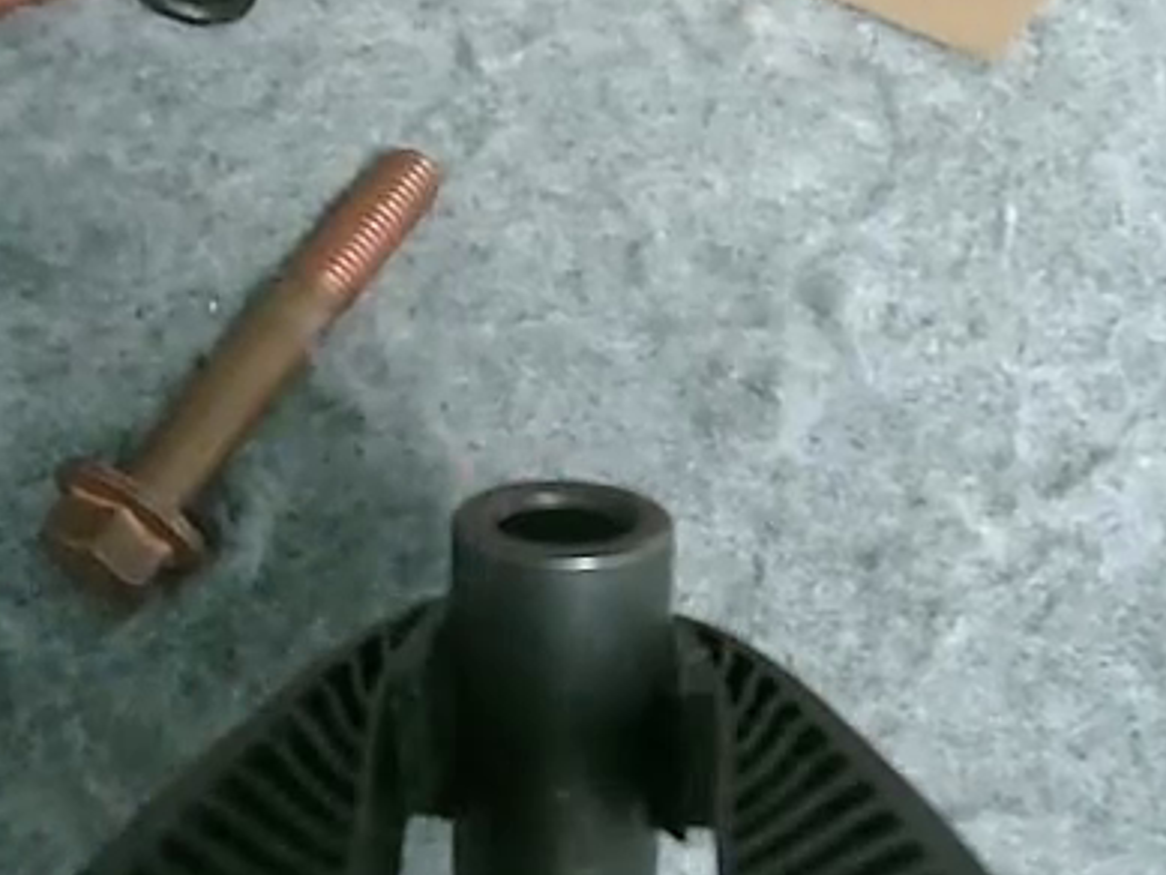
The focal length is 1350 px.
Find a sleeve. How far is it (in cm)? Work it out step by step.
Pixel: (565, 570)
Edges: (431, 711), (668, 708)
Apparent span = sqrt((668 - 431)^2 + (711 - 708)^2) = 237 px
True span ≈ 2.1 cm
Depth = focal length * true span / apparent span = 1350 * 2.1 / 237 = 12.0 cm
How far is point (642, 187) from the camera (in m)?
0.21
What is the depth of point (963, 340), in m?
0.21
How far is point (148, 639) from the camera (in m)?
0.16
